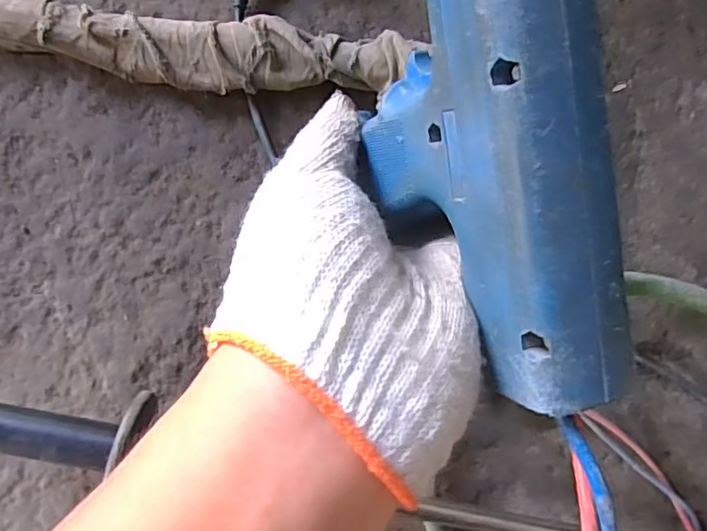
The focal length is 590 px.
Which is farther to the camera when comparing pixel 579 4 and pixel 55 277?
pixel 55 277

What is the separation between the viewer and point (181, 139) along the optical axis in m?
0.447

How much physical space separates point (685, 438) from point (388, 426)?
386 millimetres

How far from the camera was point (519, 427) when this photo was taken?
1.455 feet

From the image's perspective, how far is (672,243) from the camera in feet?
1.488

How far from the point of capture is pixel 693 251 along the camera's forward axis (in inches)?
17.85

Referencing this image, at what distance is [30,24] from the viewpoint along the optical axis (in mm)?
418

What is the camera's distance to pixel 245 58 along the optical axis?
0.420 metres

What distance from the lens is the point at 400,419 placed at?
15.2cm

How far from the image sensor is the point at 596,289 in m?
0.154

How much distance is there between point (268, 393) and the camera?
0.488 feet

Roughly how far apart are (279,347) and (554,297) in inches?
2.78

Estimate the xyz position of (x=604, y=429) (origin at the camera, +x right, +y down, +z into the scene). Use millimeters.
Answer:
(179, 115, 437)

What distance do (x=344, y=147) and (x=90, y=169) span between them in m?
0.308

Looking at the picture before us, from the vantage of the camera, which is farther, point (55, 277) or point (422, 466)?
point (55, 277)

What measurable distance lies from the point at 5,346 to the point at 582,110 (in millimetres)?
438

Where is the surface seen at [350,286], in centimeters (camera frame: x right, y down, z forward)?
(-0.1, 0.5, 15.8)

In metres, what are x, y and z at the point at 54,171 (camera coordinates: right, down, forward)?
(-0.230, -0.073, 0.442)

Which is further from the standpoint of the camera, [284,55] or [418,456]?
[284,55]

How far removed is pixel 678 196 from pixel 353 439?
410mm

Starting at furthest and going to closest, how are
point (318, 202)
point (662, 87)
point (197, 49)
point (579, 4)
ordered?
point (662, 87), point (197, 49), point (318, 202), point (579, 4)

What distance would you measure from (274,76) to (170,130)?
0.305 ft

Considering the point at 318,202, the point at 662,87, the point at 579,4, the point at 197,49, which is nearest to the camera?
the point at 579,4
